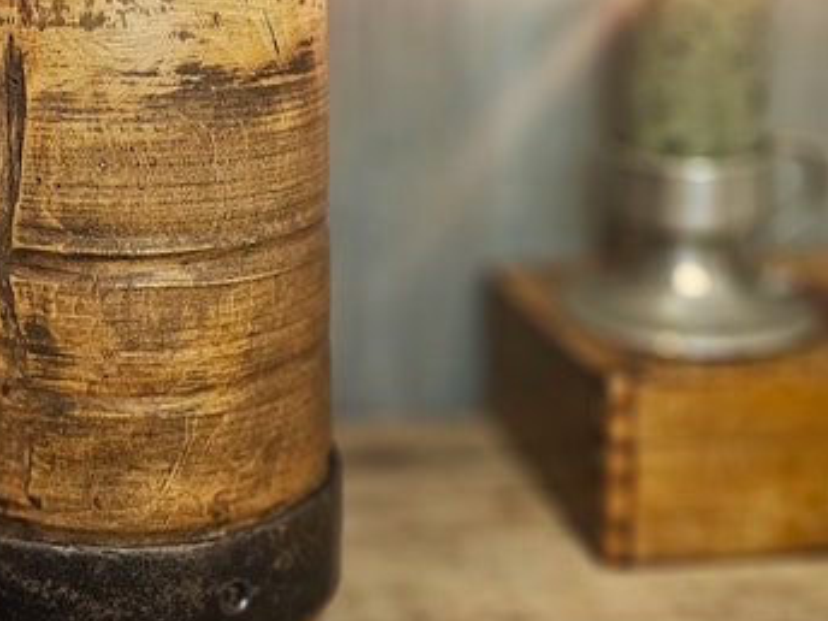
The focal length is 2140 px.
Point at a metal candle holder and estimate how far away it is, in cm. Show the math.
Pixel: (701, 253)
Endpoints: (610, 338), (814, 143)
Span in pixels = √((814 - 610)² + (338 - 143)²) = 282 px
Real span ≈ 8.6 cm
Distance = focal length × real span / span in pixels = 2140 × 8.6 / 282 = 65.3 cm
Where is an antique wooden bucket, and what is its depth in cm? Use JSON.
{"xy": [126, 294], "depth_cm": 51.6}
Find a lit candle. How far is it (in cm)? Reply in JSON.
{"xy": [696, 30], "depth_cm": 64.3}
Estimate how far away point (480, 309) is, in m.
0.728
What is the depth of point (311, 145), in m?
0.540
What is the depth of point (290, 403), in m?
0.541
